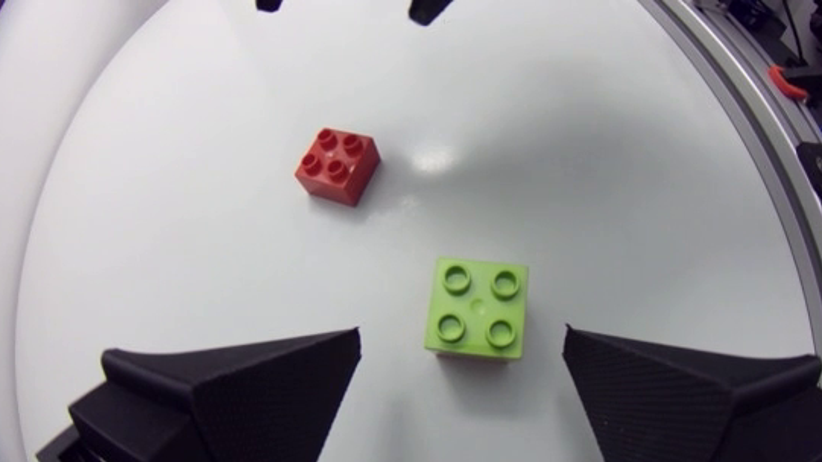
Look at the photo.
Operator: If the green brick at 477,306 stays put, which way does the red duplo brick at 339,164 go to reach it, right or left?
Robot: Right.
Operator: Is the width of the green brick at 477,306 smaller than 2 inches?
Robot: Yep.
Operator: Regarding the picture, is the red duplo brick at 339,164 down or up from the green brick at 477,306?
Robot: Up.
